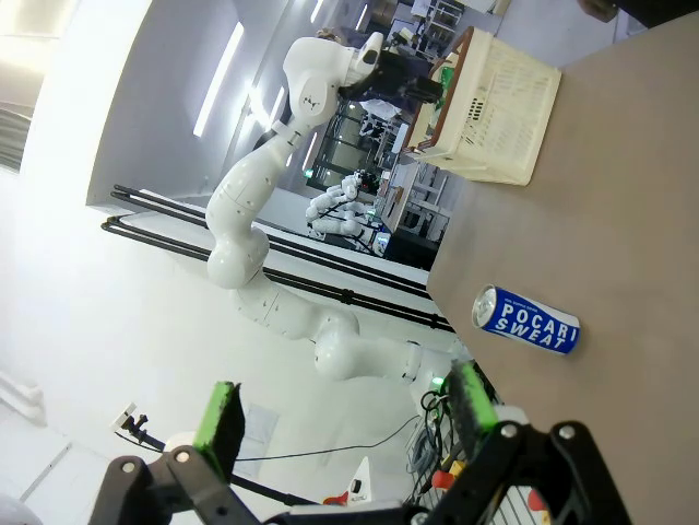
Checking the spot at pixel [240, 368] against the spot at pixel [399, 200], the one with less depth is the spot at pixel [240, 368].
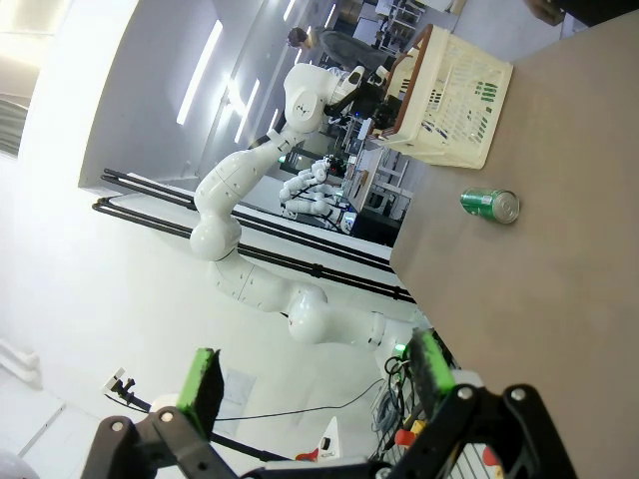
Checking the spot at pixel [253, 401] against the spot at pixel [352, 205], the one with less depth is the spot at pixel [253, 401].
